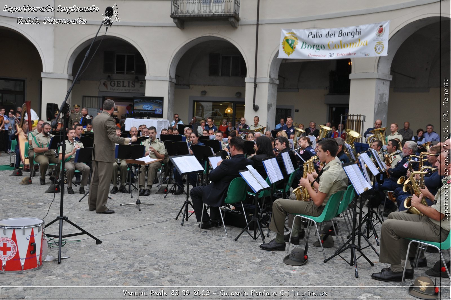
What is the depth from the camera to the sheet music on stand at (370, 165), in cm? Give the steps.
Edge pixels: (361, 153), (377, 174)
True size parallel to the image plane ≈ 37.5 cm
Apparent size = √((377 − 361)² + (174 − 153)²) = 26 px
Focal length ≈ 400 px
Distance = focal length × true size / apparent size = 400 × 37.5 / 26 = 576.9 cm
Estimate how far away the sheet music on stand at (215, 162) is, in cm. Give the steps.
Edge pixels: (208, 159), (222, 159)
True size parallel to the image plane ≈ 23.8 cm
Apparent size = 222 − 208 = 14 px
Distance = focal length × true size / apparent size = 400 × 23.8 / 14 = 680.0 cm
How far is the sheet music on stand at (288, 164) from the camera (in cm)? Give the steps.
Edge pixels: (283, 152), (291, 173)
True size parallel to the image plane ≈ 38.9 cm
Apparent size = √((291 − 283)² + (173 − 152)²) = 22 px
Distance = focal length × true size / apparent size = 400 × 38.9 / 22 = 707.3 cm
